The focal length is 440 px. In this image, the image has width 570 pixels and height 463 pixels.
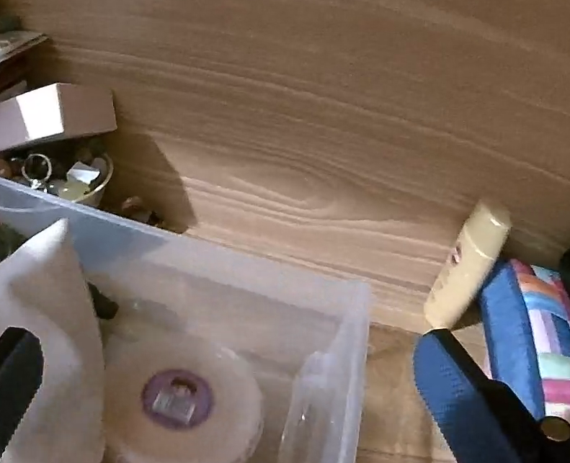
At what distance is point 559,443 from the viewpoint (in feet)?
0.215

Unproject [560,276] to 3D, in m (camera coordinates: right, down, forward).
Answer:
(0.215, 0.036, 0.298)

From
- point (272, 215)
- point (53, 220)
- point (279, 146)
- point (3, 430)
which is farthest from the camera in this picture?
point (272, 215)

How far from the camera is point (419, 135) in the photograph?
29.4 centimetres

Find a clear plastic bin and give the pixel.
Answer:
[327, 366]

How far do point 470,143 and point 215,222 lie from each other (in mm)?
206

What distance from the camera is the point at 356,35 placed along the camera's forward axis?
0.264 meters

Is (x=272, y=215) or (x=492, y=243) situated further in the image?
(x=272, y=215)

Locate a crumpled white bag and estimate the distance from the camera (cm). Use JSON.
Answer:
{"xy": [46, 308], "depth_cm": 12.2}

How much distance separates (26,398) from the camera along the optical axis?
0.283ft

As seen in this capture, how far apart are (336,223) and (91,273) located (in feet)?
0.599

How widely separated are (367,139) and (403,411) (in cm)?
18.2

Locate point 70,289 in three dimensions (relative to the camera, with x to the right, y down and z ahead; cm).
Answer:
(-6.9, 2.0, 13.1)

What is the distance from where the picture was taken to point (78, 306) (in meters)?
0.133

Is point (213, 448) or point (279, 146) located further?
point (279, 146)

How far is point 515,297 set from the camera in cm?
27.0

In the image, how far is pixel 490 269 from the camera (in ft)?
0.925

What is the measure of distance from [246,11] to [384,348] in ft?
0.808

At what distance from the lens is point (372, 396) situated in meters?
0.265
